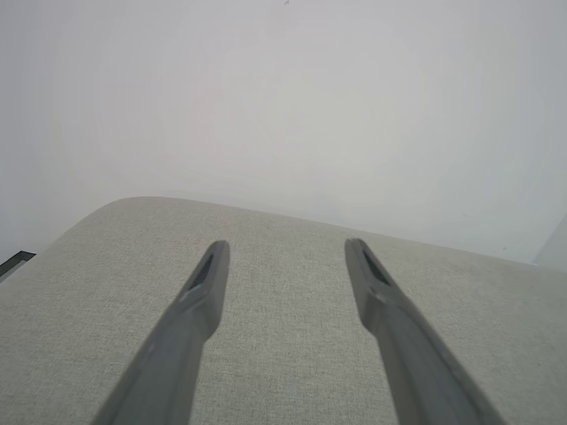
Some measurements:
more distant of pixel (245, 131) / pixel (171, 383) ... Pixel (245, 131)
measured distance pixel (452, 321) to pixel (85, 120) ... 29.2 inches
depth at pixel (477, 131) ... 23.4 inches
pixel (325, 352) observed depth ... 10.6 inches
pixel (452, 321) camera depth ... 12.9 inches
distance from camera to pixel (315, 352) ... 10.5 inches
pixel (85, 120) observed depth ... 23.7 inches
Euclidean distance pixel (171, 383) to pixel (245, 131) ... 22.9 inches
